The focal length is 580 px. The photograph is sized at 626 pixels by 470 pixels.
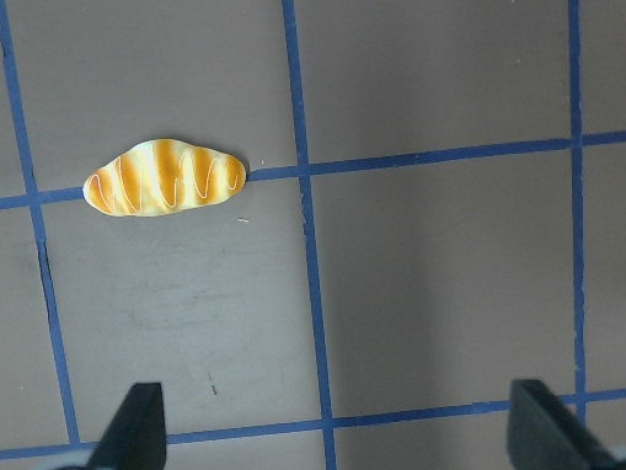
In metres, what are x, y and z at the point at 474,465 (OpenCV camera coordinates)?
(0.155, 0.222, 0.550)

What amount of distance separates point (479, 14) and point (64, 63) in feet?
1.15

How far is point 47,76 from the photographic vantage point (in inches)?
19.08

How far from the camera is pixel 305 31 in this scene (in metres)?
0.49

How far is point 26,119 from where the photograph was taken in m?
0.49

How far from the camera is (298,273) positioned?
20.38 inches

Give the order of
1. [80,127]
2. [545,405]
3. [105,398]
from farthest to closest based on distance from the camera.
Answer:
[105,398] → [80,127] → [545,405]

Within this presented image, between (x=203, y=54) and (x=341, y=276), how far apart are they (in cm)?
22.5

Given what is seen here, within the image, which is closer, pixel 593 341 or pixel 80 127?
pixel 80 127

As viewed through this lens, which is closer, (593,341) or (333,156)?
(333,156)

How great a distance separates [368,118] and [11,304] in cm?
35.9

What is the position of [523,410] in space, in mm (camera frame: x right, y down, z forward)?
(49, 41, 135)

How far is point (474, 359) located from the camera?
1.758 feet

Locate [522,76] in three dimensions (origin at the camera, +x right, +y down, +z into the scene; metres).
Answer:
(0.179, -0.135, 0.502)

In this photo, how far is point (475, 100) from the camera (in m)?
0.50

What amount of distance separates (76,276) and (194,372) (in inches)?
5.42

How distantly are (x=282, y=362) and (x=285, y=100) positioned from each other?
0.772ft

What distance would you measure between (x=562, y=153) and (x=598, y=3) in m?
0.13

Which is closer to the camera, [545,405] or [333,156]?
[545,405]

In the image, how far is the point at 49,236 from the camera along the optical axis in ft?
1.65

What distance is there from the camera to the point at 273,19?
19.15 inches

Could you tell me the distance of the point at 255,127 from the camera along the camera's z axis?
19.61 inches

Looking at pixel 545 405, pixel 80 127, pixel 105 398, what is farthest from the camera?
pixel 105 398
